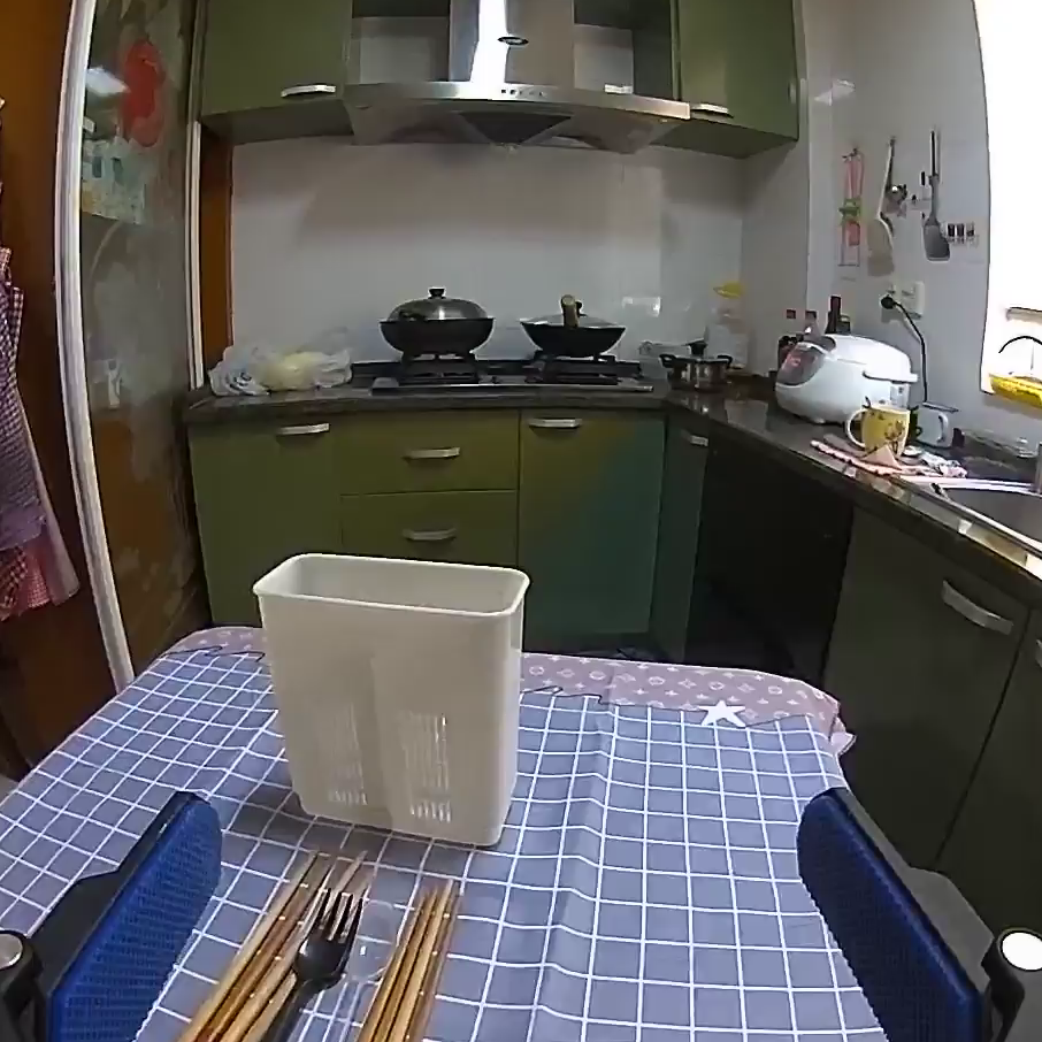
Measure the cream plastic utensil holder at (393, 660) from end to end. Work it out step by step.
Real span ≈ 16.0 cm
Edges: (375, 824), (393, 560)
Apparent span = √((393 - 375)² + (824 - 560)²) = 265 px
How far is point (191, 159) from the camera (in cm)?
154.2
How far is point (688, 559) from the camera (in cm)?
174.0
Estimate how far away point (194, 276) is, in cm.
170.1
